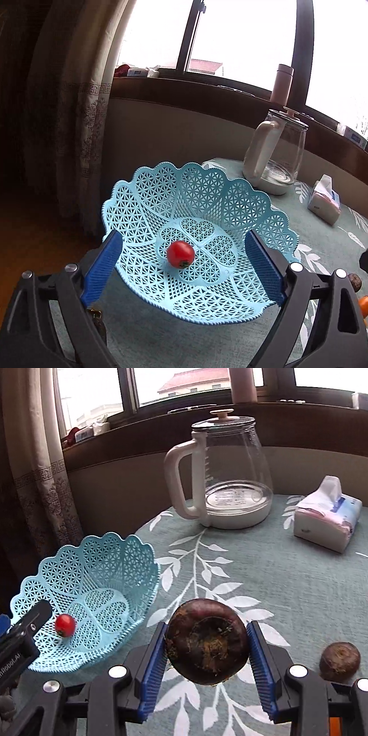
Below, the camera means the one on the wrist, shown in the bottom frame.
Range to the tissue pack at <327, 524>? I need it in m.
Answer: 0.307
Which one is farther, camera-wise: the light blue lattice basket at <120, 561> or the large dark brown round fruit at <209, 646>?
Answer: light blue lattice basket
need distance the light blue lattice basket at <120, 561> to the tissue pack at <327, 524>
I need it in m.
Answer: 0.305
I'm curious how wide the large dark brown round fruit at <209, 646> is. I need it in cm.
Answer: 4.1
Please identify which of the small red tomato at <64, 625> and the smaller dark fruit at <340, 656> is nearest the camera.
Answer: smaller dark fruit
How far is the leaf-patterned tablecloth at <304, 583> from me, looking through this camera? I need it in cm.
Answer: 27.0
